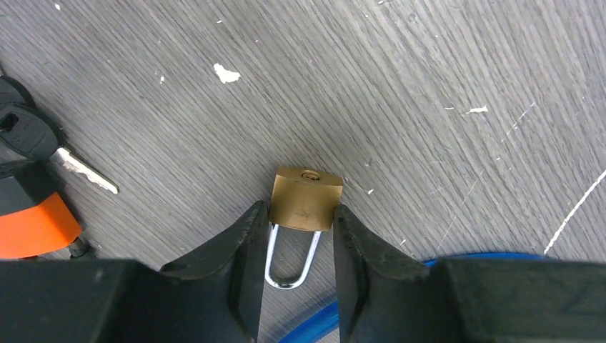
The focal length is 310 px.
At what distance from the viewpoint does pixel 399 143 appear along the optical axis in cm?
13.7

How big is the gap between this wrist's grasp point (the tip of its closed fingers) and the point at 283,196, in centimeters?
1.7

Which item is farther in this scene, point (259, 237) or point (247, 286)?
point (259, 237)

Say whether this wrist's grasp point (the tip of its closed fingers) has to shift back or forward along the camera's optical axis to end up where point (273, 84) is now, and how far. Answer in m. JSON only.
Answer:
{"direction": "back", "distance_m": 0.022}

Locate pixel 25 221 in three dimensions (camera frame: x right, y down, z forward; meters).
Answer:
(-0.124, 0.022, 0.137)

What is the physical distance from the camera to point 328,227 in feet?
0.463

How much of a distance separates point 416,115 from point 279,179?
65 millimetres

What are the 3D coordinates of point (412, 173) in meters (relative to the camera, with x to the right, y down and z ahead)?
(0.051, 0.000, 0.142)

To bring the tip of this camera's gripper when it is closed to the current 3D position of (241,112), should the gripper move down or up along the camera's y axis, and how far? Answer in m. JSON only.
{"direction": "up", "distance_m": 0.044}

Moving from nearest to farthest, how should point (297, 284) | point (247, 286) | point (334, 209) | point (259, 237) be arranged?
point (247, 286) < point (259, 237) < point (334, 209) < point (297, 284)

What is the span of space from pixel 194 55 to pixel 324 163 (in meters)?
0.071

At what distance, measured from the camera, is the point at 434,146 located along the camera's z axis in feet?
0.448

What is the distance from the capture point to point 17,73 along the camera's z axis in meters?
0.130

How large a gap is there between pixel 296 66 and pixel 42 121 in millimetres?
110

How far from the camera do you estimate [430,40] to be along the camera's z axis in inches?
4.67

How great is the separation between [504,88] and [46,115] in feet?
0.648

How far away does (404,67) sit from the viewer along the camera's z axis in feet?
0.404

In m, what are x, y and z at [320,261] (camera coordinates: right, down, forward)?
(0.010, 0.047, 0.166)

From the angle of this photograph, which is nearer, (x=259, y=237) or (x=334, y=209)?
(x=259, y=237)

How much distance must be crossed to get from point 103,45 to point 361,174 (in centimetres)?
12.2

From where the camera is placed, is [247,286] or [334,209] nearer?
[247,286]

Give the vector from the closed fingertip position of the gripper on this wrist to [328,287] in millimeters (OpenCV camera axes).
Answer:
(17, 46, 24)

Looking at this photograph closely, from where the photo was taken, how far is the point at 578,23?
0.114 m

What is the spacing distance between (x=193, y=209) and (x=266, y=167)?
0.045m

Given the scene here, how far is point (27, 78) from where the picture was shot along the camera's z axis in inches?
5.13

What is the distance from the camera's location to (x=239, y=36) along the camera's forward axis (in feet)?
0.395

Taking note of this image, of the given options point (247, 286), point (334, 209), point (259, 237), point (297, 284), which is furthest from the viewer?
point (297, 284)
